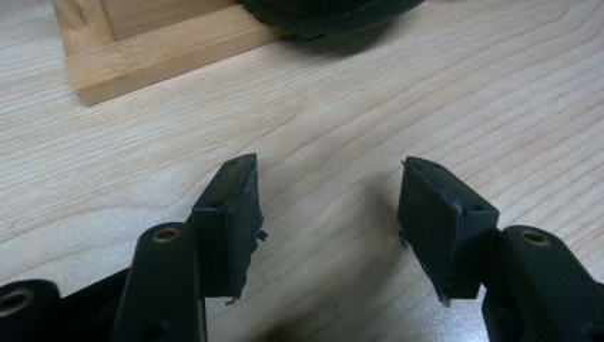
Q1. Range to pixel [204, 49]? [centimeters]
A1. 13.5 cm.

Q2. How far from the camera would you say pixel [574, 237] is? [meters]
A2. 0.107 m.

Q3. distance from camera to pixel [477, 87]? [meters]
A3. 0.138 m.

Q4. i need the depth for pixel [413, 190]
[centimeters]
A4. 8.5 cm.

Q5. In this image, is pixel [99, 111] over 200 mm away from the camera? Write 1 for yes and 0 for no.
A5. 0

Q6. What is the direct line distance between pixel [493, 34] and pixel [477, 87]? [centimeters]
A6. 4.0 cm.

